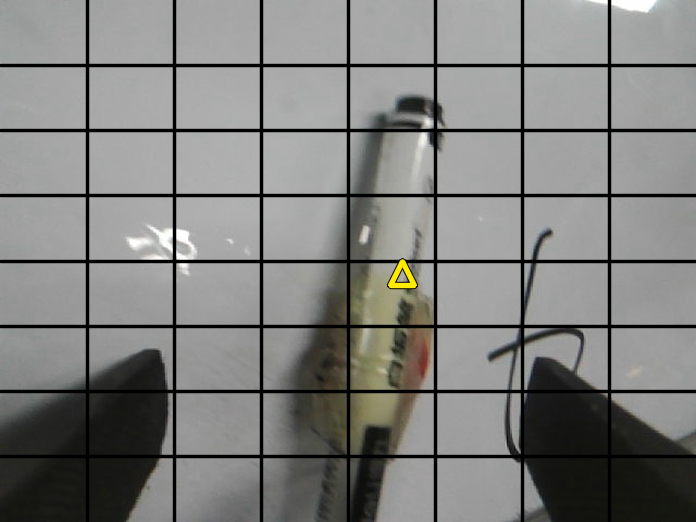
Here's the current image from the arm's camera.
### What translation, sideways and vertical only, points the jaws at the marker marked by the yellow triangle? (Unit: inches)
right by 0.6 inches, then up by 0.7 inches

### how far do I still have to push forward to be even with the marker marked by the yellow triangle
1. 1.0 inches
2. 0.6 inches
1

